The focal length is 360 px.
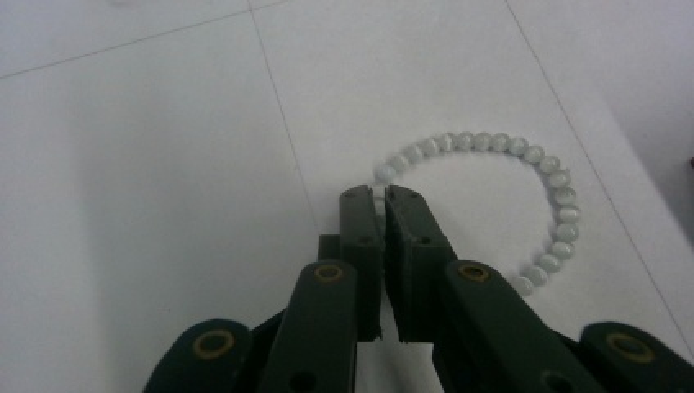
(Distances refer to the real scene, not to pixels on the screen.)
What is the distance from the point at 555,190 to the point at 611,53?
48 millimetres

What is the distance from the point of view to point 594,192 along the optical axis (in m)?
0.093

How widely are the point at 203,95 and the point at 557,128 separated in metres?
0.098

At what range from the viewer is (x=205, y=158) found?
3.72 inches

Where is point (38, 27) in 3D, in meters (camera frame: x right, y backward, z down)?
(-0.098, -0.112, -0.054)

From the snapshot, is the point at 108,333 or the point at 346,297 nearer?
the point at 346,297

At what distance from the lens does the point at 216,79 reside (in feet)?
0.327

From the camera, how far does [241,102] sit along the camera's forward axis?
0.322 feet

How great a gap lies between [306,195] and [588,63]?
0.090 m

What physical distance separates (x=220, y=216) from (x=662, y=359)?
9.1 cm

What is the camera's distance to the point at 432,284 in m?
0.072

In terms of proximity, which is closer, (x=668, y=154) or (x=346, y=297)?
(x=346, y=297)

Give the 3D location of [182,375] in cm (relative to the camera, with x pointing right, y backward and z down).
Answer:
(-2.4, -5.2, 2.7)

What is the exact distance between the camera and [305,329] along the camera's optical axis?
0.184 ft

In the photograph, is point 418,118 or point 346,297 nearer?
point 346,297

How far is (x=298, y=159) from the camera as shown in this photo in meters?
0.095

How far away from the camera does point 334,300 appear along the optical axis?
0.063 m
